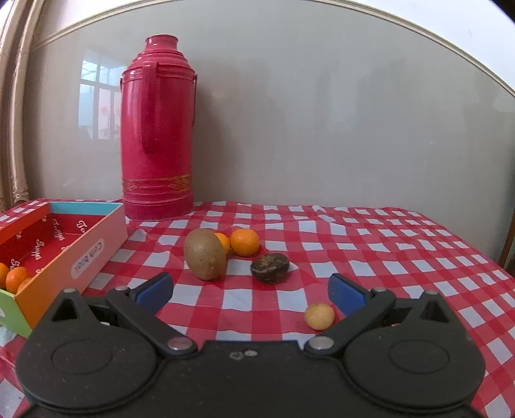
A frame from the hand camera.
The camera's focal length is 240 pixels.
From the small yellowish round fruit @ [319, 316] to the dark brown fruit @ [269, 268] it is 0.082 m.
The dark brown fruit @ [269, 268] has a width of 0.043 m.
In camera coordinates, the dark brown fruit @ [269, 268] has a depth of 0.251 m.
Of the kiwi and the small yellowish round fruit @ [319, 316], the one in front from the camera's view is the small yellowish round fruit.
